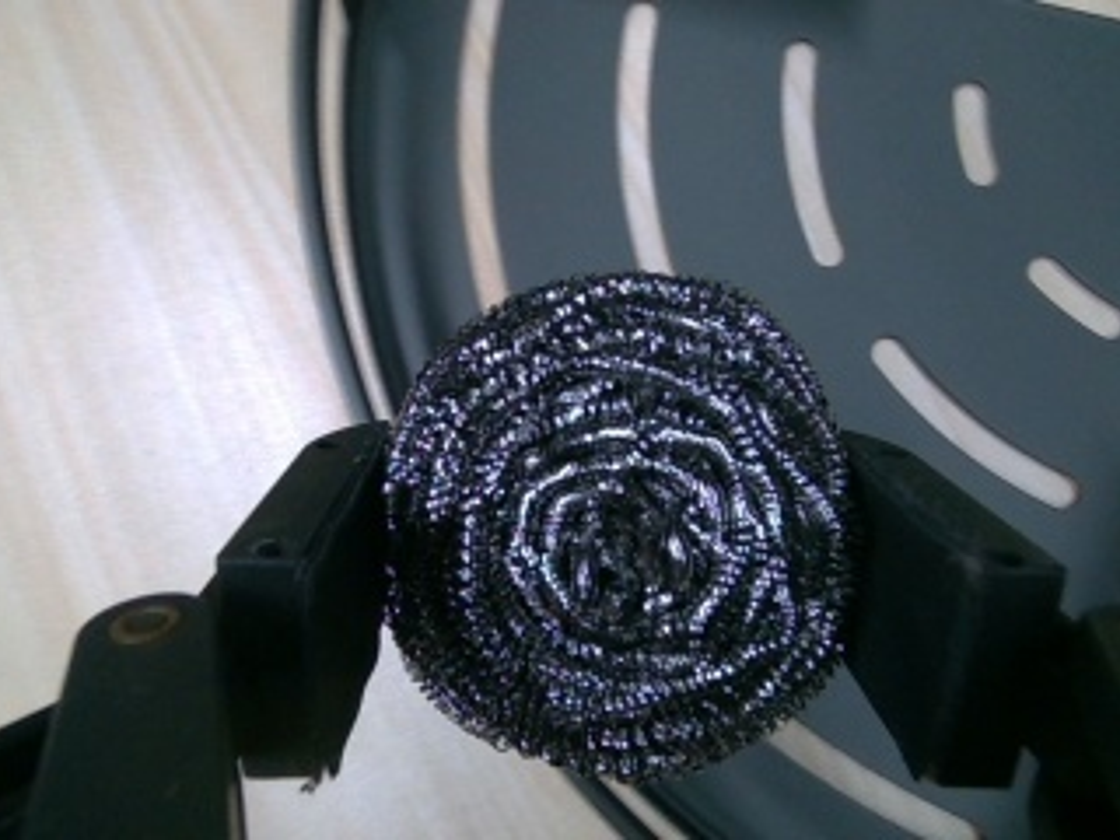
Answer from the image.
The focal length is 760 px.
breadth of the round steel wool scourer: 4.3 cm.
